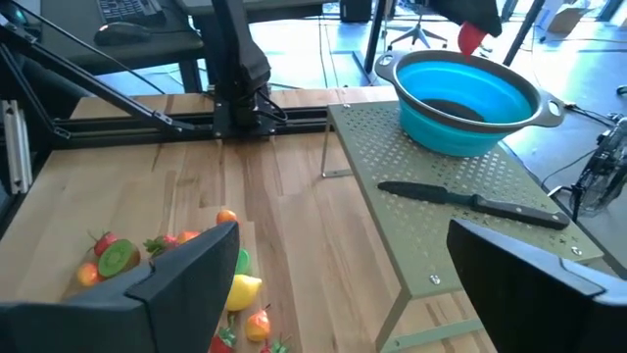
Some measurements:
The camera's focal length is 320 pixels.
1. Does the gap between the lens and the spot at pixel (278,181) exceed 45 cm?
Yes.
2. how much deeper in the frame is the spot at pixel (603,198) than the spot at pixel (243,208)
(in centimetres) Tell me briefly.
Roughly 104.6 cm.
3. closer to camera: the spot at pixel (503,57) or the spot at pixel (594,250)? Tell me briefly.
The spot at pixel (594,250) is closer.
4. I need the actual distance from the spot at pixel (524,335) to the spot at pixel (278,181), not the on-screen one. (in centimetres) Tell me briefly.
Around 53.1 cm.
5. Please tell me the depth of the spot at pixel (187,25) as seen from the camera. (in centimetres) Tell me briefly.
I'd say 88.3 cm.
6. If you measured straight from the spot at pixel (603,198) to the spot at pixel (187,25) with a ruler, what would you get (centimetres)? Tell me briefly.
Estimated: 201.6 cm.
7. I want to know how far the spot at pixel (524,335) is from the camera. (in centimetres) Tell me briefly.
Approximately 7.3 cm.
